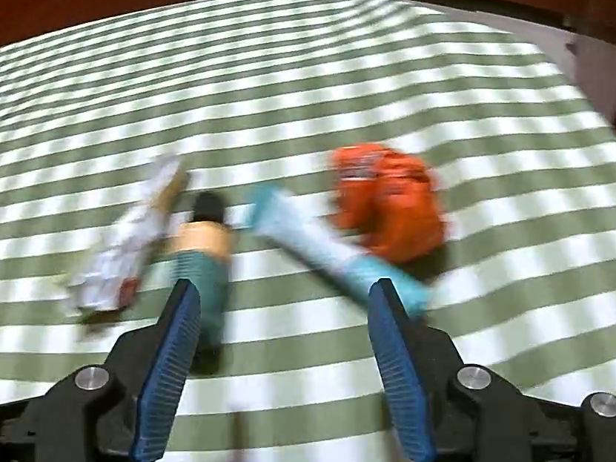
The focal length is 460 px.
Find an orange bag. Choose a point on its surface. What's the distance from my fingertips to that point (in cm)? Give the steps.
Where the fingertips would meet: pixel (285, 301), depth ≈ 13.1 cm
Orange bag: pixel (385, 196), depth ≈ 16.8 cm
Ahead = object depth - fingertip depth = 16.8 - 13.1 = 3.7 cm
Right of the fingertips ≈ 3.7 cm
Down from the fingertips ≈ -2.9 cm
Distance = √(ahead² + right² + down²) = √(3.7² + 3.7² + (-2.9)²) = 6.0 cm
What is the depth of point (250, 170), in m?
0.240
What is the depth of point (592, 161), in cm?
20.5
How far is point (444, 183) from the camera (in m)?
0.210
